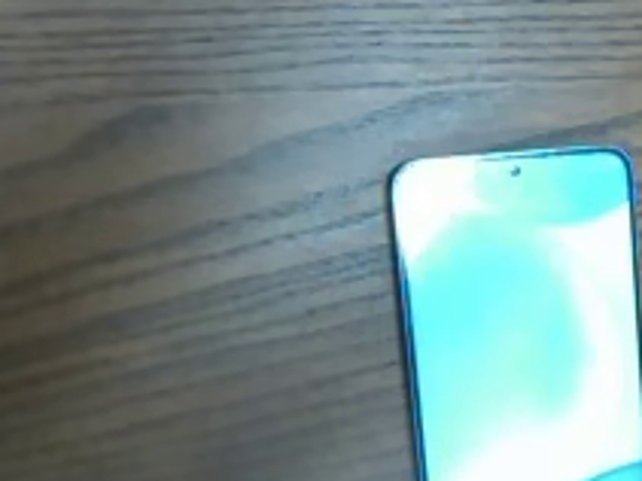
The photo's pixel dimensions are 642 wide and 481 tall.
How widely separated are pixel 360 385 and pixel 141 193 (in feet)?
0.28

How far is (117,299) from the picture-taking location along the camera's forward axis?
0.980 feet

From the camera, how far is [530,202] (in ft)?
0.98

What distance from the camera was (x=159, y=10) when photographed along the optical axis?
297 mm

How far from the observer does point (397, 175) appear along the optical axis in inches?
11.67

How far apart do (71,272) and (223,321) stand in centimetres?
4.4

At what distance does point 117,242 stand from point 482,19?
126 millimetres

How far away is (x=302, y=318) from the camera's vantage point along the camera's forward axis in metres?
0.30

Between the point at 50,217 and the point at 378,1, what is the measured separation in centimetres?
11.2

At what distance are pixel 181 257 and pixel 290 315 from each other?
35 mm

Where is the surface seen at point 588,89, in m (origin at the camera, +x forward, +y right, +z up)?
(0.307, 0.084, 0.047)

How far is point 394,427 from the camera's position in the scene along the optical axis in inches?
12.04

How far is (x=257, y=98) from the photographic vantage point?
0.984 feet

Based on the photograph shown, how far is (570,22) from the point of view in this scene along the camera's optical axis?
306 mm

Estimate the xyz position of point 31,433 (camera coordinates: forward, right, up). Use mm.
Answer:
(298, -81, -56)

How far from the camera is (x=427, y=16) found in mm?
303

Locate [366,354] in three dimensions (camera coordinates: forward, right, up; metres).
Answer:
(0.304, 0.015, -0.035)

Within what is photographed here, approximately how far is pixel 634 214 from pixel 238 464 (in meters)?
0.14
